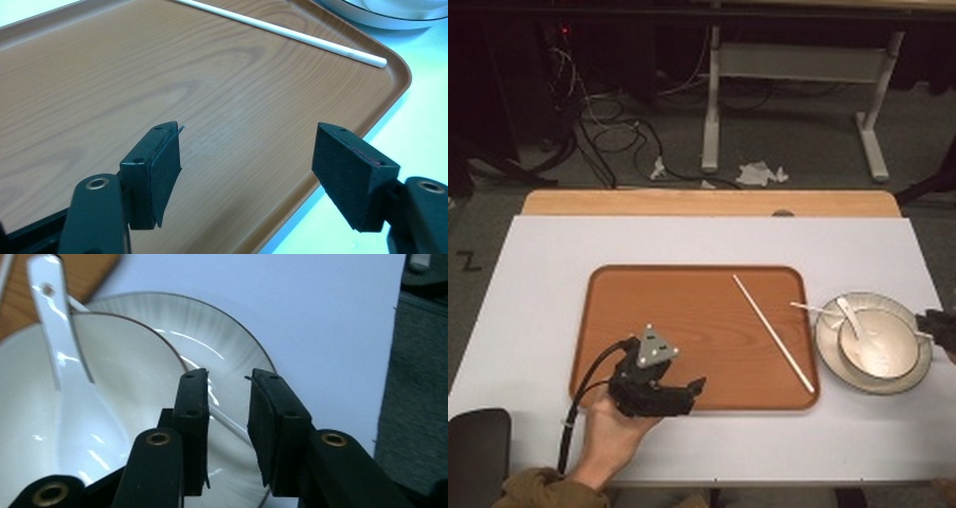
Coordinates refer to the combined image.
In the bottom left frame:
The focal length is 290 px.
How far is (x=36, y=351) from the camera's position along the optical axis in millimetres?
144

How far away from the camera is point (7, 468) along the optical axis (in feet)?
0.442

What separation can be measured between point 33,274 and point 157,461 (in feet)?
0.425

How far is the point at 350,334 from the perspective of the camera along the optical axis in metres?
0.245

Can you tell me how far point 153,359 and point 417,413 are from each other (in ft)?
3.445

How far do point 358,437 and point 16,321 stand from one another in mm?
274

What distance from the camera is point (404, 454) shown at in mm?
907

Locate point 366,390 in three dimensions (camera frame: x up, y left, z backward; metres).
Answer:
(-0.007, -0.105, -0.223)

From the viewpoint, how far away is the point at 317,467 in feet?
0.227

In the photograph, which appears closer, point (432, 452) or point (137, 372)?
point (137, 372)

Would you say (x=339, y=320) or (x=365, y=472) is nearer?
(x=365, y=472)

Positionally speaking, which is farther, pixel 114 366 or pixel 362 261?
pixel 362 261

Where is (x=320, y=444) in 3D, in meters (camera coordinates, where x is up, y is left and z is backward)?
(-0.016, -0.023, -0.073)

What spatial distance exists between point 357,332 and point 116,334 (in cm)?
19.2

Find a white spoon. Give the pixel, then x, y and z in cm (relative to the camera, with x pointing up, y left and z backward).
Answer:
(63, 349), at (1.6, 8.2, -14.2)

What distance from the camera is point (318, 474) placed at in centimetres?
6.8

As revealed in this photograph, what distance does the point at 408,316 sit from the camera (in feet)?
3.749

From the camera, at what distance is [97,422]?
154 mm

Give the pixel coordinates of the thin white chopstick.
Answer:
[224, 418]
